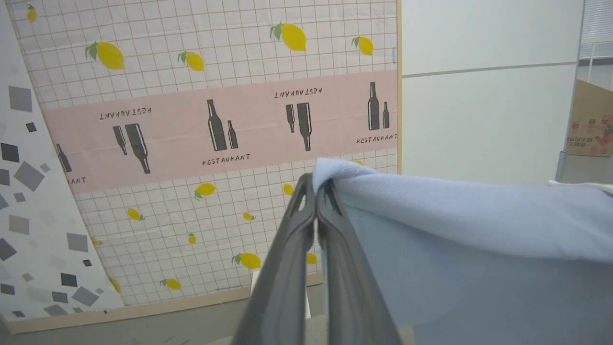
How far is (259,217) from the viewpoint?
3.060 ft

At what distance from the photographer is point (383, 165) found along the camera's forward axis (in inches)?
37.52

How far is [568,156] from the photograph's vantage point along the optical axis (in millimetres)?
1314

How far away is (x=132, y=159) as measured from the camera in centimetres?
79.7

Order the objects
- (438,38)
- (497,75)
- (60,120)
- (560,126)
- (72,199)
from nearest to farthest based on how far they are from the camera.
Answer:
(60,120), (72,199), (438,38), (497,75), (560,126)

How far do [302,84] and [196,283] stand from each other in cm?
92.2

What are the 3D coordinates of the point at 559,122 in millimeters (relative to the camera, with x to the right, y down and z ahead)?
(1439, -232, 1268)

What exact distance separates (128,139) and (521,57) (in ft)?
5.836

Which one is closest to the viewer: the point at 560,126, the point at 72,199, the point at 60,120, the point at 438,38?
the point at 60,120

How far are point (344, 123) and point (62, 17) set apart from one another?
947mm

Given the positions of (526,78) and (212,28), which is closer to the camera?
(212,28)

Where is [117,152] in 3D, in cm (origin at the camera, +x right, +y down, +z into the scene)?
(-64.7, -4.0, 78.3)

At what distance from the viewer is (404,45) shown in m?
1.021

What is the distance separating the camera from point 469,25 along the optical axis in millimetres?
1043

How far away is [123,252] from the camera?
0.886 metres

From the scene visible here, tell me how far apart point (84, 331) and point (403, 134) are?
168.6 cm

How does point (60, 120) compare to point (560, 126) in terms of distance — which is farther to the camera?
point (560, 126)

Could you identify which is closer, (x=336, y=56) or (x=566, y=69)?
(x=336, y=56)

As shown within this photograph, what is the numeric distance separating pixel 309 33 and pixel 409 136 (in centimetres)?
68.1

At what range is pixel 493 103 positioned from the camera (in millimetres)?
1166

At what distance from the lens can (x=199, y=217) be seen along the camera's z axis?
0.895 m

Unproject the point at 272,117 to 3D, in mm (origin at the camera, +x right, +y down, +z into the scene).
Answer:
(-120, -165, 834)

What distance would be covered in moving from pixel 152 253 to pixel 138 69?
2.249 feet
